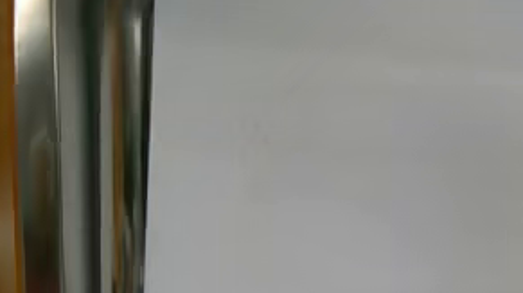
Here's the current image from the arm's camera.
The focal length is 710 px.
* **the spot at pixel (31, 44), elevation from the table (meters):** 0.030
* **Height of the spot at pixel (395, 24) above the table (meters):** 0.000
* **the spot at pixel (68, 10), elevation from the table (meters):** 0.027
